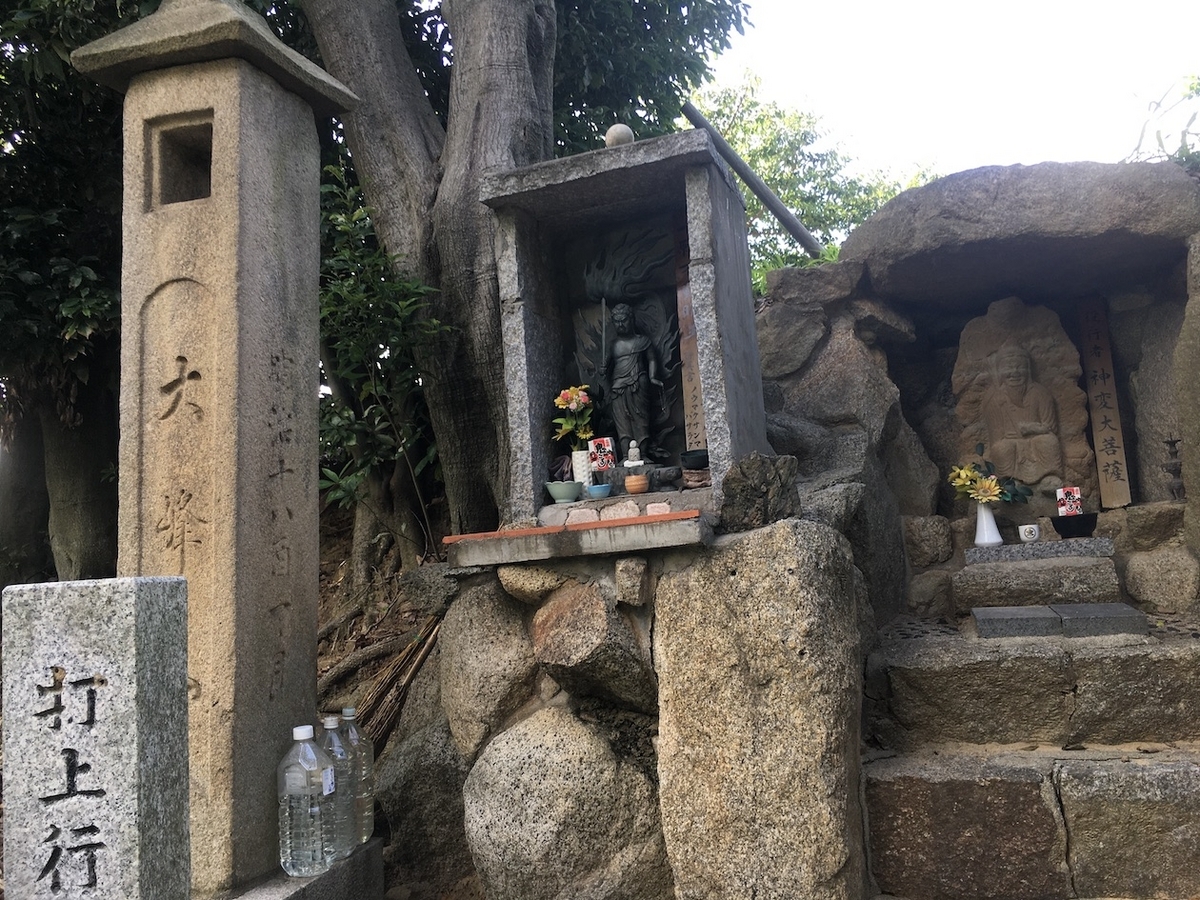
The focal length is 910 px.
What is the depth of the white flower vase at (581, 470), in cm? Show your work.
Endpoints: (580, 450), (583, 485)
True size ≈ 18.8 cm
Apparent size = √((583 − 580)² + (485 − 450)²) = 35 px
Depth = focal length × true size ÷ apparent size = 910 × 18.8 ÷ 35 = 488.8 cm
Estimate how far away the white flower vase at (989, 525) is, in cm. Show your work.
Endpoints: (987, 503), (987, 547)
True size ≈ 26.7 cm
Apparent size = 547 − 503 = 44 px
Depth = focal length × true size ÷ apparent size = 910 × 26.7 ÷ 44 = 552.2 cm
